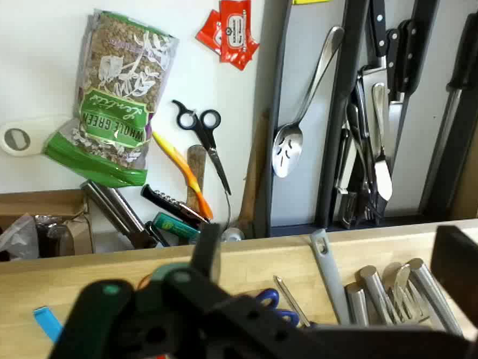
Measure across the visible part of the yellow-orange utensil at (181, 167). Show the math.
Actual size ≈ 15.1 cm
Endpoints: (161, 136), (212, 217)
Size in pixels = √((212 - 161)² + (217 - 136)²) = 96 px
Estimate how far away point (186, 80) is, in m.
0.540
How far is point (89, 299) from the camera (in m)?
0.103
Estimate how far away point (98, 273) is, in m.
0.424
